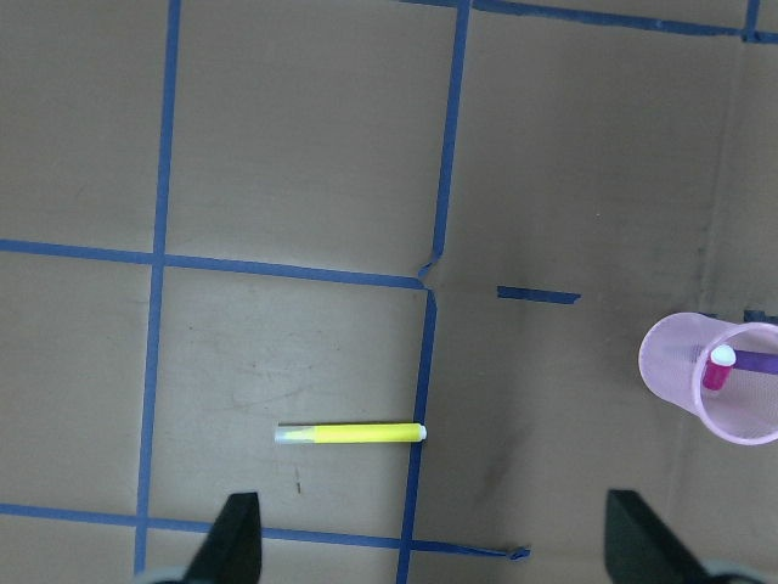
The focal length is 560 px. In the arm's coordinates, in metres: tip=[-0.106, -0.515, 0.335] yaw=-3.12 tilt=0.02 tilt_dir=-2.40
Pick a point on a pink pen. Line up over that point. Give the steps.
Pink pen: at (720, 364)
Spot straight below the gripper: (399, 325)
Gap right in the picture ~ 0.230 m
Gap up in the picture ~ -0.018 m
Picture right, in the arm's axes = (cos(yaw), sin(yaw)) = (cos(-3.12), sin(-3.12)) = (-1.000, -0.022)
Picture up, in the arm's axes = (-sin(yaw), cos(yaw)) = (0.022, -1.000)
Move = gap right * picture right + gap up * picture up = 0.230 * (-1.000, -0.022) + (-0.018) * (0.022, -1.000) = (-0.230, 0.013) m
Goal = tip + move = (-0.106, -0.515) + (-0.230, 0.013) = (-0.336, -0.502) m
Length of the move = sqrt((-0.230)**2 + 0.013**2) = 0.230 m
Lined up before moving (within 0.02 m)? 0.230 >= 0.02, so no
